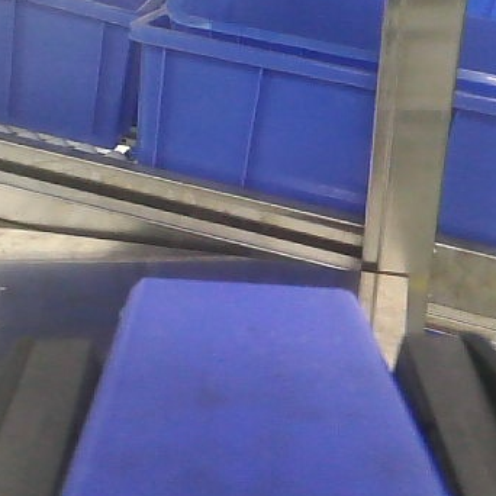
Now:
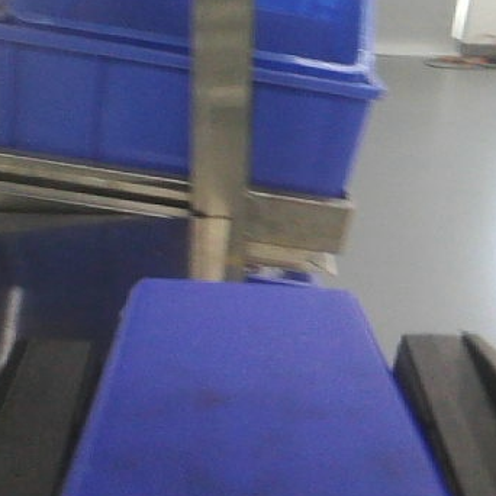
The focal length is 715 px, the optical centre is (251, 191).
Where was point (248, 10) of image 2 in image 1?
[459, 22]
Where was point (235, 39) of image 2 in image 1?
[439, 53]
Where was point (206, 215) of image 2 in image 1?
[381, 269]
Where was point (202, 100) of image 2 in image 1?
[389, 127]
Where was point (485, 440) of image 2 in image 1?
on the gripper
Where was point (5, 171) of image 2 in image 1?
[149, 194]
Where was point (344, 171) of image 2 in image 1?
out of view
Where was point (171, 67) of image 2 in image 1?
[346, 85]
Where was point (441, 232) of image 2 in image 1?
out of view
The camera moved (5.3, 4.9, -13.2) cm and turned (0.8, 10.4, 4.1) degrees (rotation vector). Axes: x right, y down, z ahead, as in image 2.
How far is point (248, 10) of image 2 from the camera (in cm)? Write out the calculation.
Match in image 1: (459, 22)
Lens distortion: small
With the camera's turn undone = (459, 22) rotated by (-0.8, -10.4, -4.1) degrees = (312, 29)
Disparity in x = 312 - 248 = 64 px
Pixels from centre = 312 - 251 = 61 px
Depth = (focal length · move right - pixels from centre · move ahead) / disparity = (715 · 5.3 - 61 · (-13.2)) / 64 = (3789.5 - (-805.2)) / 64 = 4594.7 / 64 = 71.8 cm
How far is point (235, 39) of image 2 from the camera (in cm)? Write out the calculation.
Match in image 1: (439, 53)
Lens distortion: small
With the camera's turn undone = (439, 53) rotated by (-0.8, -10.4, -4.1) degrees = (295, 59)
Disparity in x = 295 - 235 = 60 px
Pixels from centre = 295 - 251 = 44 px
Depth = (focal length · move right - pixels from centre · move ahead) / disparity = (715 · 5.3 - 44 · (-13.2)) / 60 = (3789.5 - (-580.8)) / 60 = 4370.3 / 60 = 72.8 cm
